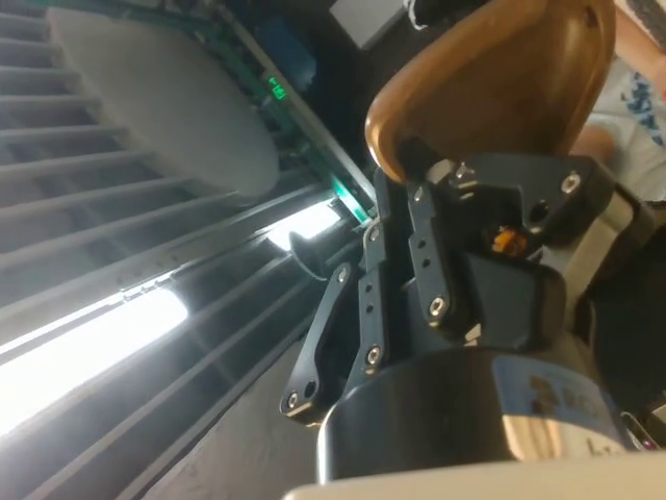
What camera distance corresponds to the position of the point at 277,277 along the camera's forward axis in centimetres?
330.2

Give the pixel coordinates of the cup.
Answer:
[500, 84]

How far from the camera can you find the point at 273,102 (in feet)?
13.347

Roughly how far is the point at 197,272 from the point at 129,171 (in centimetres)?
58.9

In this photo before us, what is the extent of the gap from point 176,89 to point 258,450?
1984 millimetres

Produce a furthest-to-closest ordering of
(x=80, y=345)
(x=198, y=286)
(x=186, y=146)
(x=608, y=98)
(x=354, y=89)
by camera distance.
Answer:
(x=354, y=89), (x=186, y=146), (x=198, y=286), (x=80, y=345), (x=608, y=98)

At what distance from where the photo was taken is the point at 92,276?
2.264m

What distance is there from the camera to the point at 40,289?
2.210 m

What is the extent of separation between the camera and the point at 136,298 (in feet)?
7.831

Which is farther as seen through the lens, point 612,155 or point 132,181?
point 132,181

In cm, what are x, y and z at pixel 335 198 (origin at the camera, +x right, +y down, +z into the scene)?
(0.1, -40.1, 406.0)

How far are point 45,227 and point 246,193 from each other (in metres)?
1.148

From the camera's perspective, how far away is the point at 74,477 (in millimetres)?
2005

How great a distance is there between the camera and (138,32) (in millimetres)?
3493

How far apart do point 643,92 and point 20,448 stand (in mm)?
1986

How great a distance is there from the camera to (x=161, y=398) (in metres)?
2.362

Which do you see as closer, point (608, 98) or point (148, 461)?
point (608, 98)

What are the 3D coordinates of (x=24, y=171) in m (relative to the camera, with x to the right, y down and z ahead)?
(-1.179, -0.339, 2.422)
